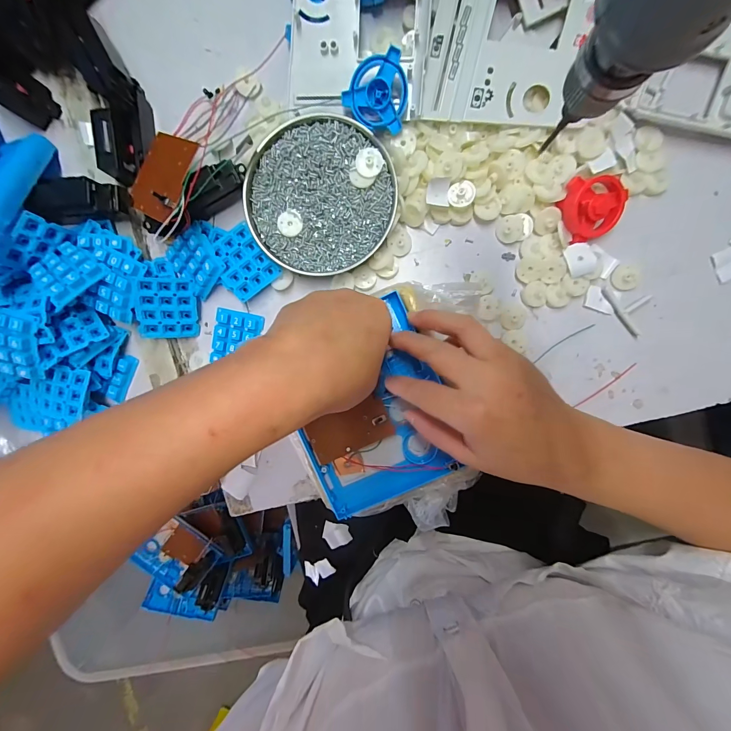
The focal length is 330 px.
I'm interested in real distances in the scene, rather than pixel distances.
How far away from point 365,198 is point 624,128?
226 mm

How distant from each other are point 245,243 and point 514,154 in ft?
0.830

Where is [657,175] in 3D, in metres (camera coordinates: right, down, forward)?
(0.253, -0.165, 0.289)

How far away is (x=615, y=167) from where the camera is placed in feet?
0.936

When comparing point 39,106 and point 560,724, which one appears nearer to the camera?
point 560,724

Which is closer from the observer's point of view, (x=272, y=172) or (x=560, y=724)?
(x=560, y=724)

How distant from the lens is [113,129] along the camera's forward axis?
0.302 meters

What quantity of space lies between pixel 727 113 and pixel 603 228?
0.405ft

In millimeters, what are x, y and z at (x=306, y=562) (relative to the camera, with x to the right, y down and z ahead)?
(-77, 257, 436)

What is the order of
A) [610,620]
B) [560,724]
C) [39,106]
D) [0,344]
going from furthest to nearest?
[39,106], [0,344], [610,620], [560,724]

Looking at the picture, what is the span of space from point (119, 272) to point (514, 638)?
417 mm

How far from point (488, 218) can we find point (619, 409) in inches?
8.55

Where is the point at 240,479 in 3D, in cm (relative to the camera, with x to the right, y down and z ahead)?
(-13.1, 12.0, 35.1)

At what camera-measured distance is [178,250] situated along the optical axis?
0.323m

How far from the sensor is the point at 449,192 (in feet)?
0.973

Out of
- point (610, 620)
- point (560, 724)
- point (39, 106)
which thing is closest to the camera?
point (560, 724)

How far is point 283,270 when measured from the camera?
1.059ft

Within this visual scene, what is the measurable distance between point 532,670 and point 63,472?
10.35 inches

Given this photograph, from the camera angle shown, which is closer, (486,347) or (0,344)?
(486,347)

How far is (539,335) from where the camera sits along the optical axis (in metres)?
0.315

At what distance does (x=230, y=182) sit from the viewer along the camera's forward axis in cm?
30.2

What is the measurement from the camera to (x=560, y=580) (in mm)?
253

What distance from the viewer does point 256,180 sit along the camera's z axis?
307 mm
